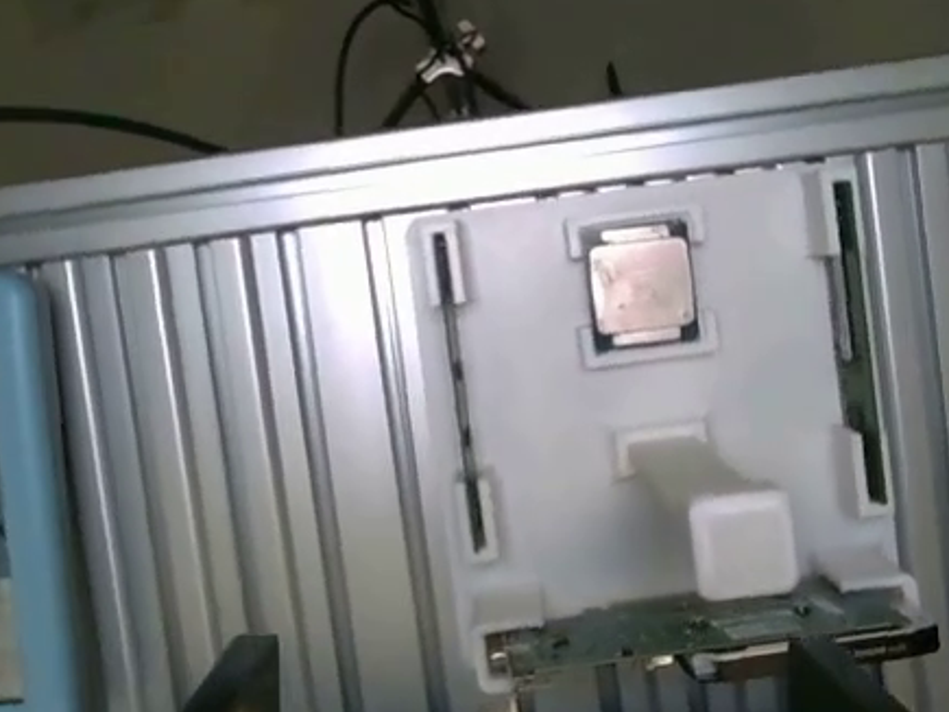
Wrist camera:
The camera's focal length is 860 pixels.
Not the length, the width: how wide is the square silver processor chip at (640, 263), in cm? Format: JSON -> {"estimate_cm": 4.3}
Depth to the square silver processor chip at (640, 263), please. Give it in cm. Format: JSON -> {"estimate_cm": 36.4}
